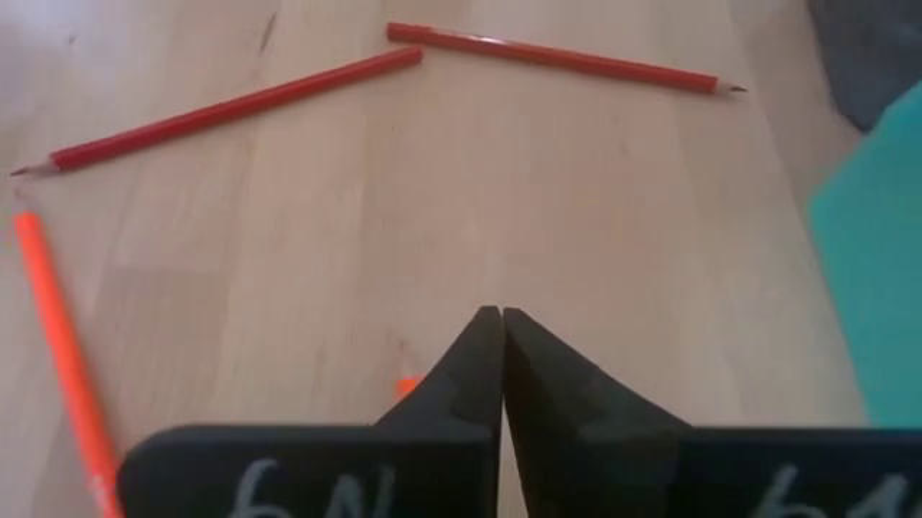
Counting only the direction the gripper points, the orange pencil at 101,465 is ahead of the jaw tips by 19mm.
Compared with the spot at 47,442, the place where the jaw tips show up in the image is higher.
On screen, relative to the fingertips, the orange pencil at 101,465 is lower.
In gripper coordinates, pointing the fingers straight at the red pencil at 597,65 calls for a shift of 55mm right and 63mm up.
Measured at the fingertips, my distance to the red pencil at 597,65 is 170mm.
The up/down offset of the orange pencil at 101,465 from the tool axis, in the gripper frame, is 59mm down.
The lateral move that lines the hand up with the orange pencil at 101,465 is 126mm left.
